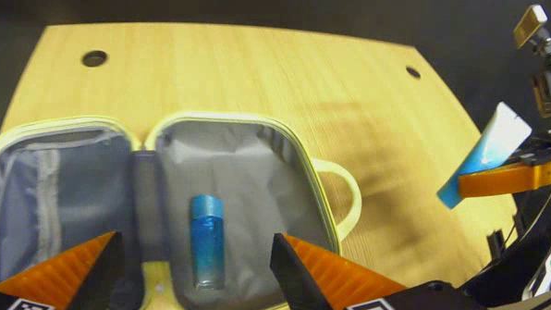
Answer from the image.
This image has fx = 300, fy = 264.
Q: Looking at this photo, is point (177, 228) or the suitcase at (153, 212) farther from where the picture was taken?
1: point (177, 228)
2: the suitcase at (153, 212)
A: 1: point (177, 228)
Q: I need to know if the blue bottle at (207, 240) is closer than 70 cm to the camera.
1: Yes
2: No
A: 1: Yes
Q: Point (149, 214): how much farther than point (290, 265)?
1: 14.3 cm
2: 24.1 cm
A: 1: 14.3 cm
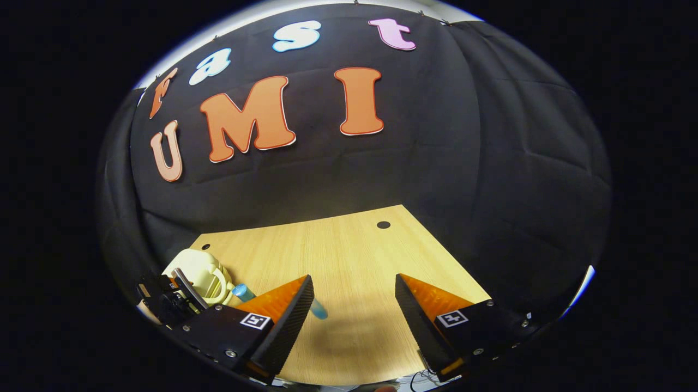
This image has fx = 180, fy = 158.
Q: Looking at this photo, is point (257, 224) or point (220, 111) farther from where the picture was taken?
1: point (220, 111)
2: point (257, 224)
A: 2: point (257, 224)
Q: I need to know if point (450, 91) is closer than 20 cm to the camera.
1: No
2: Yes
A: 1: No
Q: Point (368, 205): how much farther than point (260, 118)?
1: 25.3 cm
2: 82.7 cm
3: 14.0 cm
4: 45.7 cm
A: 1: 25.3 cm
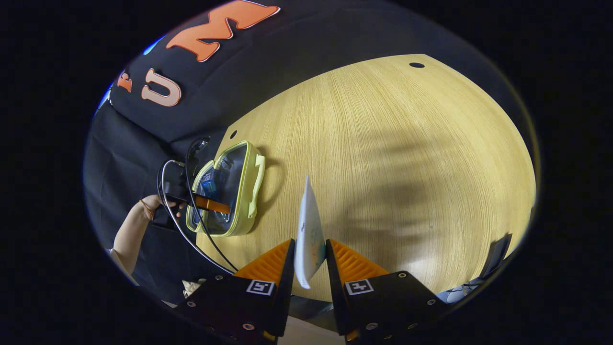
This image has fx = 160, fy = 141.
Q: Looking at this photo, is the open suitcase at (249, 187) or the table at (383, 168) farther from where the picture was taken?
1: the table
2: the open suitcase
A: 2: the open suitcase
Q: I need to know if the thin white sachet at (308, 235) is closer than 5 cm to the camera.
1: No
2: Yes
A: 1: No
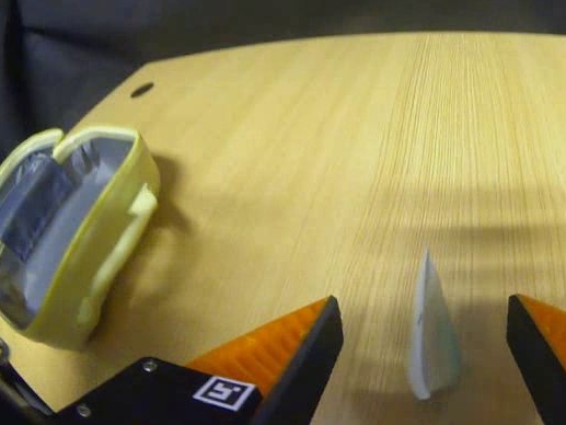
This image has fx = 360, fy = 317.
Q: Looking at this photo, is point (425, 208) or point (473, 377) farther from where the picture was taken?
1: point (425, 208)
2: point (473, 377)
A: 1: point (425, 208)
Q: I need to know if point (432, 191) is closer than 16 cm to the camera.
1: Yes
2: No
A: 2: No
